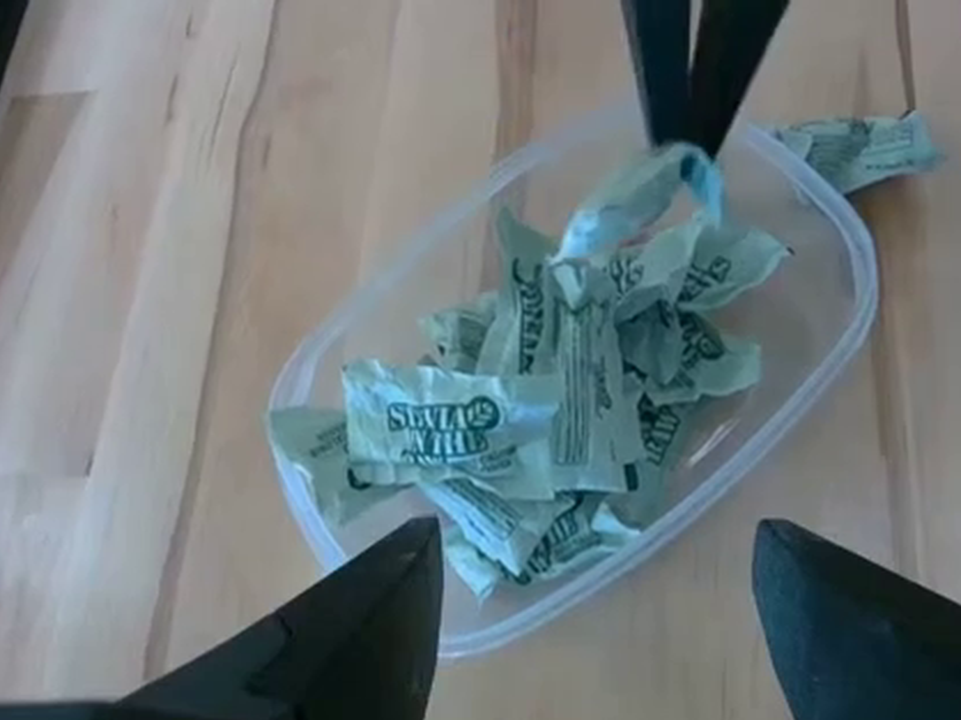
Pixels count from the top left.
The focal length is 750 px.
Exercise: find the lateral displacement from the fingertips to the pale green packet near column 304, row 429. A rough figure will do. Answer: 7 centimetres to the left
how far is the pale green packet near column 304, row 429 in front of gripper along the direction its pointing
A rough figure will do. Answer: about 7 centimetres
